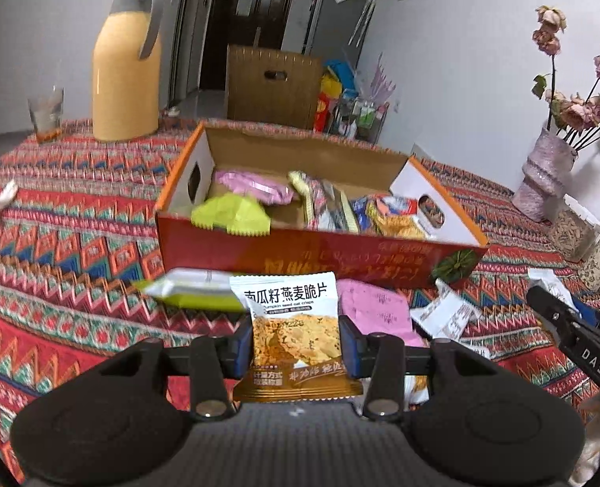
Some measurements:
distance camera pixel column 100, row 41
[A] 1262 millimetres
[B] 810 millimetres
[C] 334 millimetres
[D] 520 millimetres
C
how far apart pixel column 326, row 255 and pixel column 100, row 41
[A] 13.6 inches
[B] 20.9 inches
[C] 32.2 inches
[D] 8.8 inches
B
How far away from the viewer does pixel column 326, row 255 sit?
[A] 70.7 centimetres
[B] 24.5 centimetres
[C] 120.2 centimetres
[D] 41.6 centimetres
B
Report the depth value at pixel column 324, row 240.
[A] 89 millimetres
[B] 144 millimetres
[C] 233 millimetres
C
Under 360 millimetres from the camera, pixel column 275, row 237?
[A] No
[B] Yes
B
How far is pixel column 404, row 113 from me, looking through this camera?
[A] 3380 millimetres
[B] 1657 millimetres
B
